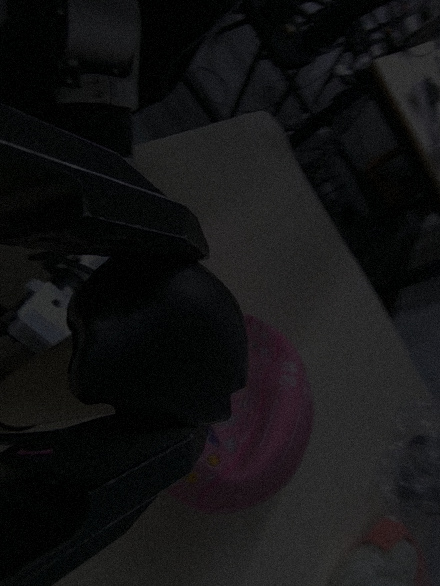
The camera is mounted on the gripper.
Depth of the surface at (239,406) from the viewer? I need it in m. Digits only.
0.315
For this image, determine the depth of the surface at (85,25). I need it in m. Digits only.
0.282
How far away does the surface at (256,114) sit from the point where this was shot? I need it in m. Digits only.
0.702
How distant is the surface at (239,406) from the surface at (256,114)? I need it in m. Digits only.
0.586
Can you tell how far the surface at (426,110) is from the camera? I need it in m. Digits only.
1.213
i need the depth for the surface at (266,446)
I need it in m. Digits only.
0.288
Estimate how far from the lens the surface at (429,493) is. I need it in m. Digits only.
0.552
